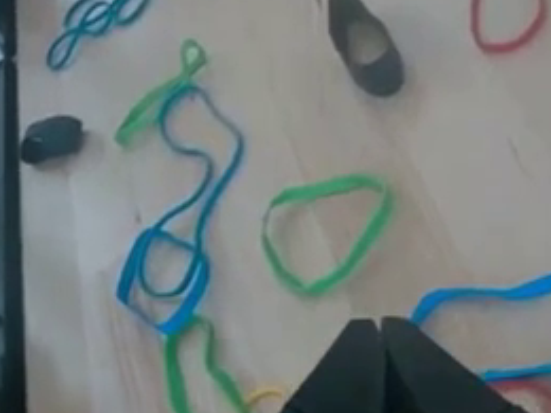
- depth at pixel (246, 248): 313 mm
- real distance pixel (68, 358) to pixel (179, 394): 83 mm
- camera proximity pixel (268, 386) vs pixel (68, 358): pixel (268, 386)
- pixel (246, 248) distance from pixel (268, 386): 68 mm
- viewer distance to pixel (234, 267): 312 mm
- estimated 3D distance, pixel (234, 267) to pixel (304, 87): 97 mm
